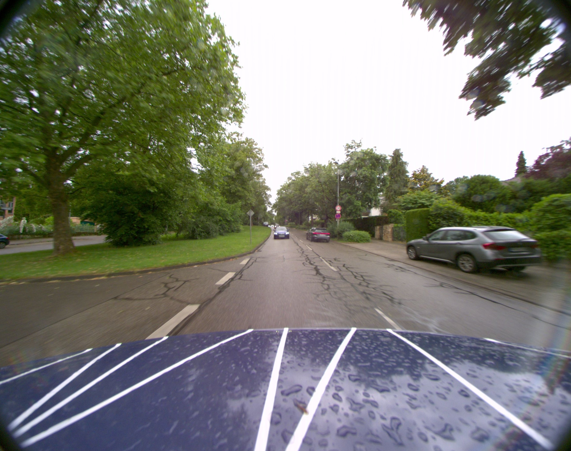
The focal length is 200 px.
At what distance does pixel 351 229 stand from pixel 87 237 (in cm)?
3501

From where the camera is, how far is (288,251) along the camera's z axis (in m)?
13.2

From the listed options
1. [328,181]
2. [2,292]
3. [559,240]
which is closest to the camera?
[2,292]

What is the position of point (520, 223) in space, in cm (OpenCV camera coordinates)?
(1504, -29, 1289)

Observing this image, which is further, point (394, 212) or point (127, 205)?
point (394, 212)

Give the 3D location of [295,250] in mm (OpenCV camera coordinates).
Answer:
(589, 1495, 13128)

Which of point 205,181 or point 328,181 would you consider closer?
point 205,181

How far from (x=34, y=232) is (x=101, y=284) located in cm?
3040

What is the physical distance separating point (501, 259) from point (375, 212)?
43778 mm

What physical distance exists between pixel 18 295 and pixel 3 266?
6257 millimetres

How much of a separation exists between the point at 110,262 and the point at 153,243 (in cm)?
774

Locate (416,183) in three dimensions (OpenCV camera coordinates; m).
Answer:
(22.47, -7.64, 34.56)

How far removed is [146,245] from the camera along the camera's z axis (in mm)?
15896

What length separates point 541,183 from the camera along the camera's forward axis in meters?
13.1

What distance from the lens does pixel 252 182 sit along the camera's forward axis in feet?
131

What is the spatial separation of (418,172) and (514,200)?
2593 cm

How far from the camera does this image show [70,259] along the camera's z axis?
31.9ft

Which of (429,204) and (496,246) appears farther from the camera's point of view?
(429,204)

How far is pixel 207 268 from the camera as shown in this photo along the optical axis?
8.13 metres

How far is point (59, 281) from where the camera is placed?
21.2ft

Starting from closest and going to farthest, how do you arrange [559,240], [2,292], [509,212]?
[2,292] < [559,240] < [509,212]

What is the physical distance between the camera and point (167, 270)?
24.4 feet

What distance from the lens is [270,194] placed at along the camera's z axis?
2199 inches
